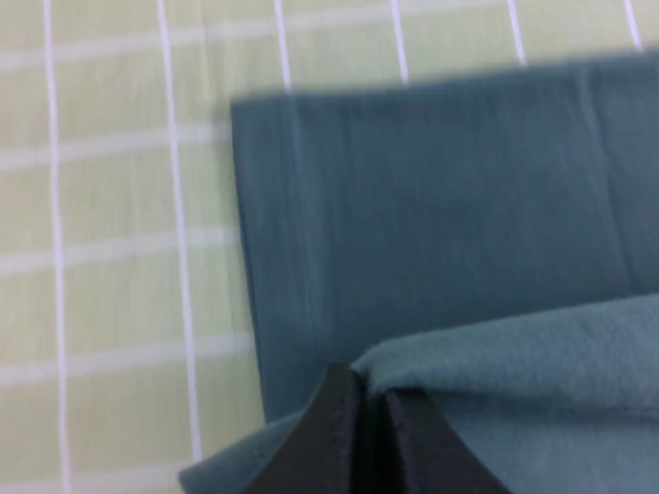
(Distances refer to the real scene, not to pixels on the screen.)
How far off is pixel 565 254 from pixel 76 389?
7.48 inches

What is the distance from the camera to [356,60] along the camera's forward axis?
0.850 ft

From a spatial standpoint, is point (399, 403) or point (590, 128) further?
point (590, 128)

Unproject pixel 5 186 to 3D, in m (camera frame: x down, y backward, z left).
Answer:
(-0.024, -0.260, 0.132)

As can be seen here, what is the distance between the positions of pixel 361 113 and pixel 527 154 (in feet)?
0.217

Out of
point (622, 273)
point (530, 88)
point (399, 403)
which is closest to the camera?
point (399, 403)

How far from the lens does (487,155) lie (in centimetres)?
23.5

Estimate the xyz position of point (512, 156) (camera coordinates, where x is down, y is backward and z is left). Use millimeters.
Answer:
(-34, -234, -70)

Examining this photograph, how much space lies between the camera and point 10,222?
0.257 m

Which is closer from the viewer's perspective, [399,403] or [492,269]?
[399,403]

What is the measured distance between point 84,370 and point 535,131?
196 millimetres

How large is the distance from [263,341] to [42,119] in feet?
0.438

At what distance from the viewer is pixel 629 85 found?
23.6 centimetres

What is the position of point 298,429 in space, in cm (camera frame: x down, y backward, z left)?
(2.6, -9.0, 0.4)

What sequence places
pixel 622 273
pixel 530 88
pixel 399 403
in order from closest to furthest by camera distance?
pixel 399 403, pixel 622 273, pixel 530 88

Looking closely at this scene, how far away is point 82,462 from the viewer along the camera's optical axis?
0.768 feet

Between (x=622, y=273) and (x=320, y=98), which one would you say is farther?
(x=320, y=98)

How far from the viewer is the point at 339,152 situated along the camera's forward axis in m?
0.242

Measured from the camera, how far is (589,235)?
0.735 ft

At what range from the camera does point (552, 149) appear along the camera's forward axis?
0.233 m

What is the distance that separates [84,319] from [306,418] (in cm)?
17.8

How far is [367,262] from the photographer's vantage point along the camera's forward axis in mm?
229
